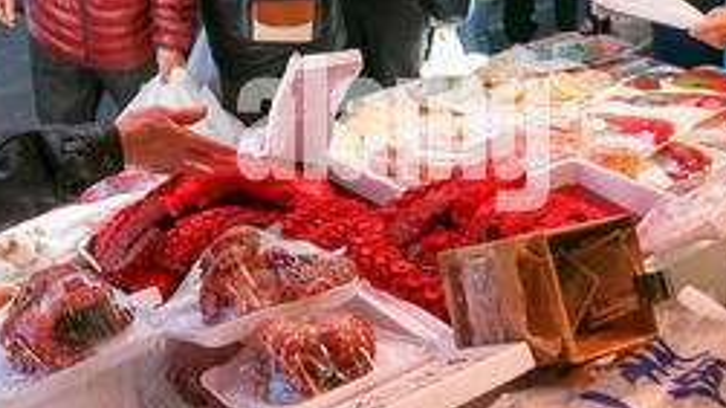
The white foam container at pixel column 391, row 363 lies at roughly 43.9 inches from the camera.
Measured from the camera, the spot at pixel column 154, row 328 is 44.5 inches away.
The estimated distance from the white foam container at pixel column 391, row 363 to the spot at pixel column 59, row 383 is 11.1 inches.
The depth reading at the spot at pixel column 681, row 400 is 42.6 inches.
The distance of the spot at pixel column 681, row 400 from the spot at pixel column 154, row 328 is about 18.1 inches.
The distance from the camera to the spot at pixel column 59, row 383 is 42.1 inches.
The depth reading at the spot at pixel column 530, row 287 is 44.6 inches.
